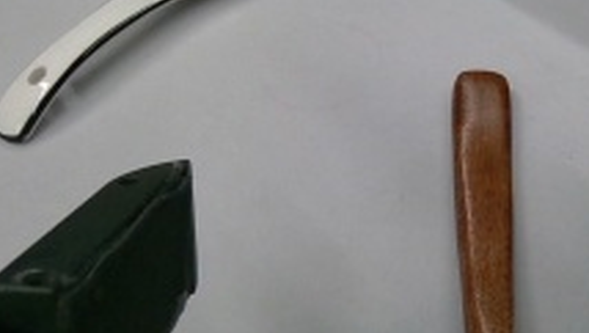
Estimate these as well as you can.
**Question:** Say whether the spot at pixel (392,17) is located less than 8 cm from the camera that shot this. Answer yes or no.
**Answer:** No

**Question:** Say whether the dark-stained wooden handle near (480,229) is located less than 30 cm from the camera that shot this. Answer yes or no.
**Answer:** Yes

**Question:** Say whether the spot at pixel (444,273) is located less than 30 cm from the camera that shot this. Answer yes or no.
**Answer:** Yes

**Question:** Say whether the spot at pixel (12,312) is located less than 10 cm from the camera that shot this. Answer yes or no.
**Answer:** Yes

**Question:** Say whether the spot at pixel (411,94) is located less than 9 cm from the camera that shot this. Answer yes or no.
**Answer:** No

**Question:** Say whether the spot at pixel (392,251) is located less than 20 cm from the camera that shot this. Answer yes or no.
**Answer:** Yes

